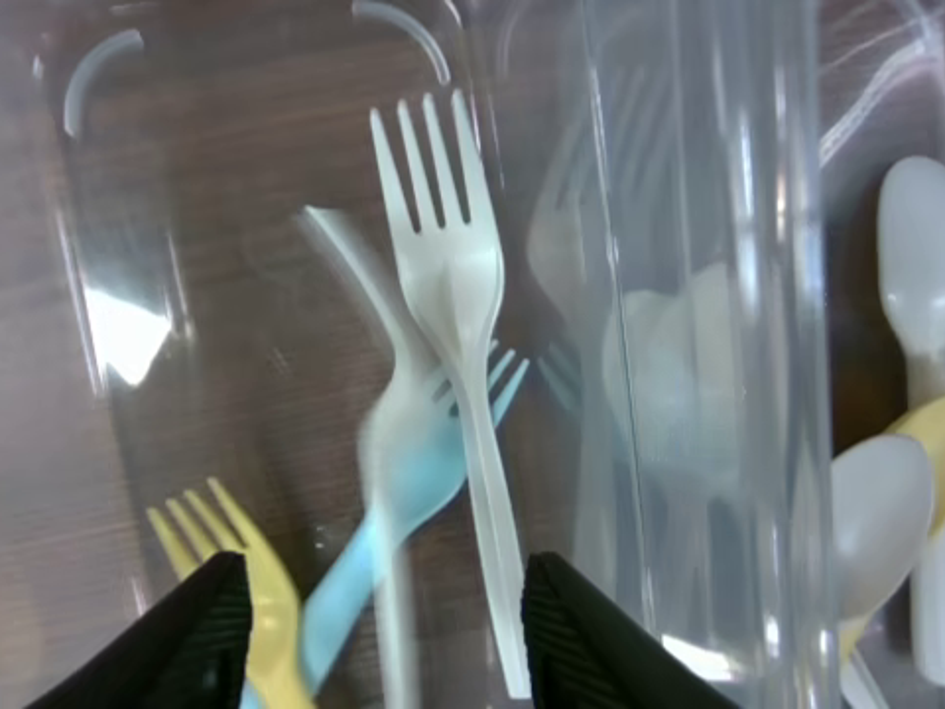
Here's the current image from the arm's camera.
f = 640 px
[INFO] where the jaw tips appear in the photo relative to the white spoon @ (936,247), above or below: below
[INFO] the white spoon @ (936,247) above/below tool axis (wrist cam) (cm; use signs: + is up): +2.2
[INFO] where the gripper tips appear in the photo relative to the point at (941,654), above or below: above
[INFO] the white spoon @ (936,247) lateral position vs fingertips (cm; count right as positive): +15.1
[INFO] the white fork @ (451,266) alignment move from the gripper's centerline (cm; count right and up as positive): [+1.6, +1.8]
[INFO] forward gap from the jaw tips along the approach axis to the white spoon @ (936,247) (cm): 10.0
